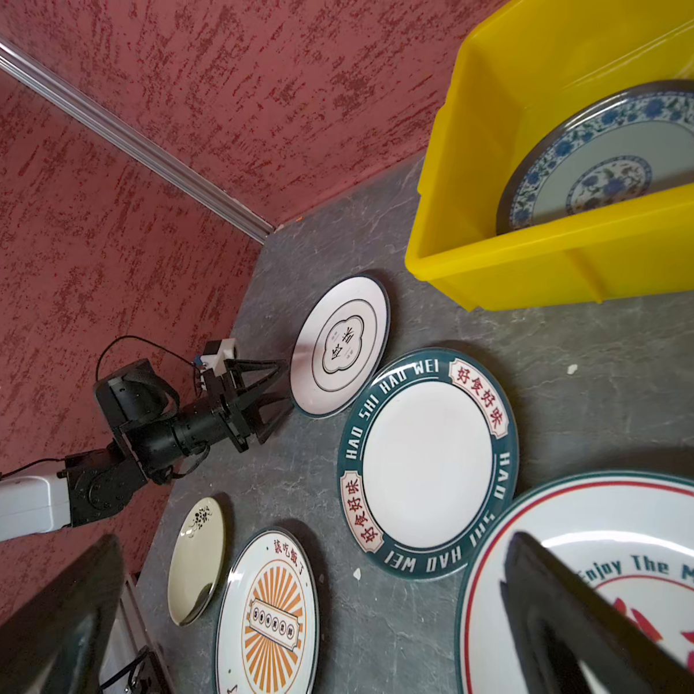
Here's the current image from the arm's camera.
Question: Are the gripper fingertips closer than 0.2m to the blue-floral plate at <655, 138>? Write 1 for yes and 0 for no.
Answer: 0

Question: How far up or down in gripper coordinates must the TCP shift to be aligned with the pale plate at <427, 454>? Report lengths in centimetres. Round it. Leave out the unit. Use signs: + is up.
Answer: -15

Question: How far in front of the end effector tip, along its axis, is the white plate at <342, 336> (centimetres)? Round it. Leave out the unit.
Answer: 39

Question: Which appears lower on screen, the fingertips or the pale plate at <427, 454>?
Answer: the fingertips

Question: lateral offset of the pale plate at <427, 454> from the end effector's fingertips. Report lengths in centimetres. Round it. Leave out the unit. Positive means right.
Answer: +10

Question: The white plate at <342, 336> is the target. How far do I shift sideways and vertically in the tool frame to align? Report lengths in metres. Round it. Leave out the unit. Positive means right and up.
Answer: +0.04, -0.13

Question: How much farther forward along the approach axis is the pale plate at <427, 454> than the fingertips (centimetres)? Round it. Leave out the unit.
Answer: 20

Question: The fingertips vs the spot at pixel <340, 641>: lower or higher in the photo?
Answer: higher

